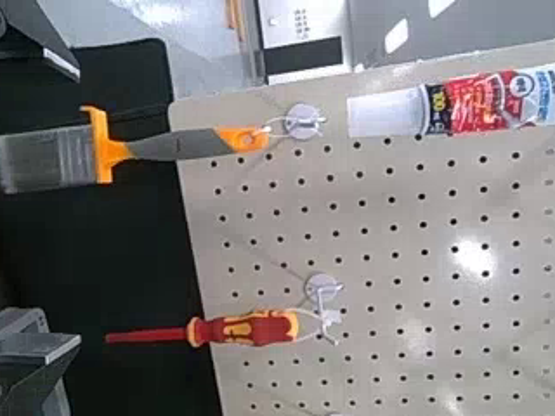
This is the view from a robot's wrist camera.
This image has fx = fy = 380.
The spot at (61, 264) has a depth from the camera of 44.0cm.
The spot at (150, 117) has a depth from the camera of 39.5cm.
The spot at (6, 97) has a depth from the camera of 43.4cm.
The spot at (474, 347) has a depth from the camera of 40.8cm.
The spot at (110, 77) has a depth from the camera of 45.0cm.
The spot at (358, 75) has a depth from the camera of 36.1cm.
